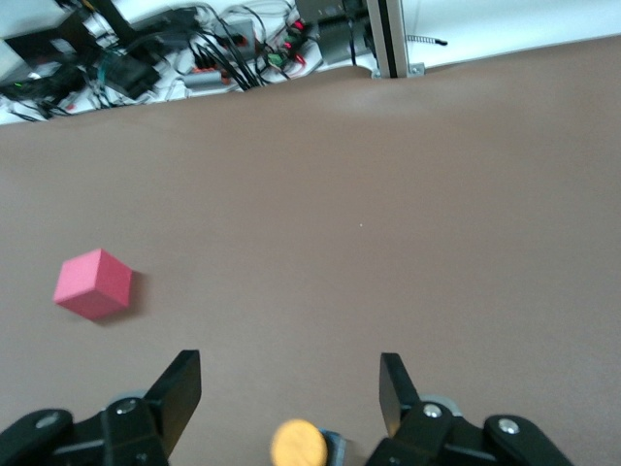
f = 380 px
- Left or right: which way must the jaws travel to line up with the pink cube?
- Left
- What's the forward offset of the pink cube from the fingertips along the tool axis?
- 11.0 inches
